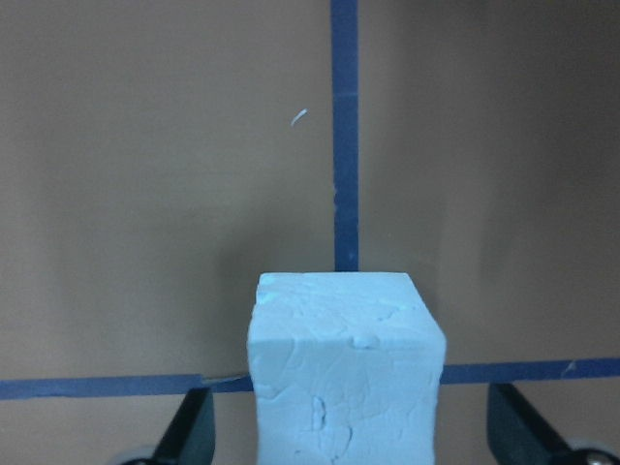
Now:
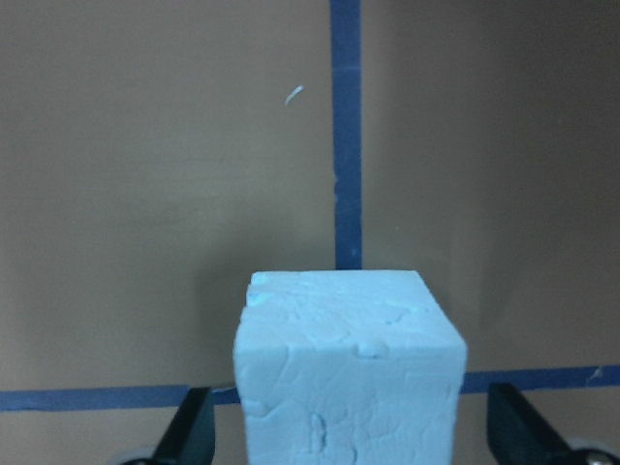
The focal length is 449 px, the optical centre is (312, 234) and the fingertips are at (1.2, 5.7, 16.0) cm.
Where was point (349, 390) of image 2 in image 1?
[345, 377]
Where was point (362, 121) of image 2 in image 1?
[359, 140]
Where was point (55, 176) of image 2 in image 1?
[85, 186]
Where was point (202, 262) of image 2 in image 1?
[217, 263]
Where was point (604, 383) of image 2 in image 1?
[578, 375]
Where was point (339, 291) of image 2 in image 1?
[338, 290]
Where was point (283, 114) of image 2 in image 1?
[289, 134]
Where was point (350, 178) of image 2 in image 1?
[348, 190]
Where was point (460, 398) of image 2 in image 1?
[444, 386]
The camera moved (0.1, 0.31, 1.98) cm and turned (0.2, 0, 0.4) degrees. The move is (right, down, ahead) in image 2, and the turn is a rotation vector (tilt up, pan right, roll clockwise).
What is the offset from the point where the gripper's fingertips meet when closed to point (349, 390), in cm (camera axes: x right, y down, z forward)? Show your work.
In image 1: (345, 377)
Lens distortion: small
Without the rotation = (345, 377) rotated by (-0.2, 0, -0.4) degrees = (346, 378)
Shift in y = 378 - 390 = -12 px
Pixels from centre = 378 - 234 = 144 px
Depth = (focal length * move down - pixels from centre * move ahead) / shift = (449 * 0.31 - 144 * 1.98) / (-12) = (139.19 - 285.12) / (-12) = -145.93 / (-12) = 12.2 cm
Right of the camera = (x - centre x) * depth / focal length = (349 - 312) * 12.2 / 449 = 1.0 cm
Down from the camera = (y - centre y) * depth / focal length = (390 - 234) * 12.2 / 449 = 4.2 cm
From the fingertips = (right, down, depth) - fingertips = (1.0, 4.2, 12.2) - (1.2, 5.7, 16.0) = (-0.2, -1.5, -3.8) cm
Between the fingers? no
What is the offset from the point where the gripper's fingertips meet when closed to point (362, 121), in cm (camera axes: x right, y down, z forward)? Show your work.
In image 1: (359, 140)
Lens distortion: small
Without the rotation = (359, 140) rotated by (-0.2, 0, -0.4) degrees = (358, 141)
Shift in y = 141 - 121 = 20 px
Pixels from centre = 141 - 234 = -93 px
Depth = (focal length * move down - pixels from centre * move ahead) / shift = (449 * 0.31 - (-93) * 1.98) / 20 = (139.19 - (-184.14)) / 20 = 323.33 / 20 = 16.2 cm
Right of the camera = (x - centre x) * depth / focal length = (362 - 312) * 16.2 / 449 = 1.8 cm
Down from the camera = (y - centre y) * depth / focal length = (121 - 234) * 16.2 / 449 = -4.1 cm
From the fingertips = (right, down, depth) - fingertips = (1.8, -4.1, 16.2) - (1.2, 5.7, 16.0) = (0.6, -9.8, 0.2) cm
Between the fingers? no
